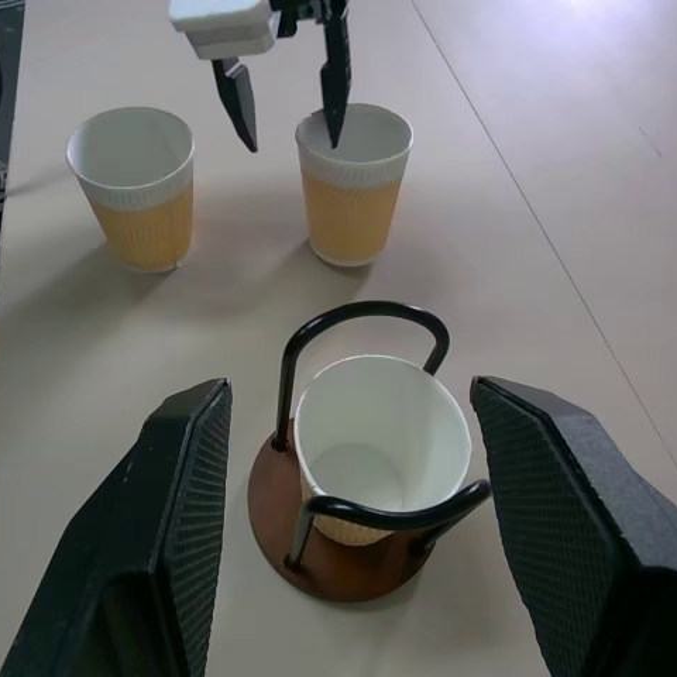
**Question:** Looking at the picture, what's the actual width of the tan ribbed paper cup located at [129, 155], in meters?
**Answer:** Approximately 0.063m.

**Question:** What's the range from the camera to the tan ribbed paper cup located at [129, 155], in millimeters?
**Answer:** 352mm.

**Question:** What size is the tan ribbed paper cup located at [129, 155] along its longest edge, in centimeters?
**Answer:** It's about 9.9cm long.

